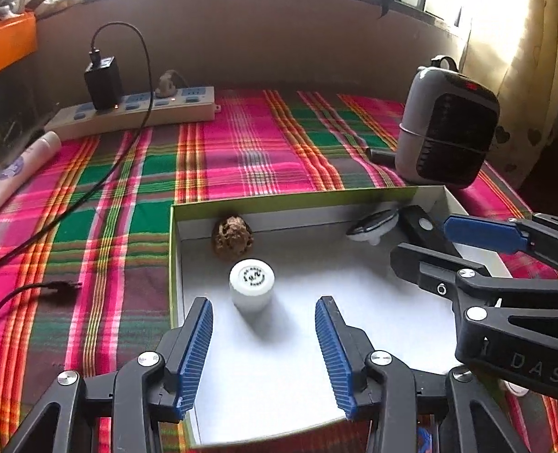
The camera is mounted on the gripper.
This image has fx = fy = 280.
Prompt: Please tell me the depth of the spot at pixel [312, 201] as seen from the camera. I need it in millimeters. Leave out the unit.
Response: 206

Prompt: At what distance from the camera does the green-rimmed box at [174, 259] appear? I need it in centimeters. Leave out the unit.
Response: 15.9

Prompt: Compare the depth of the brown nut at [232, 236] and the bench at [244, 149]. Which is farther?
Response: bench

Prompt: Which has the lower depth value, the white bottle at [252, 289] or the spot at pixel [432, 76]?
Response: white bottle at [252, 289]

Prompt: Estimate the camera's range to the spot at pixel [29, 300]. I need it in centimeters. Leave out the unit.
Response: 14.4

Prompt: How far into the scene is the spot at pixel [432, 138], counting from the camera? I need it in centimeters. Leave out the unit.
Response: 24.3

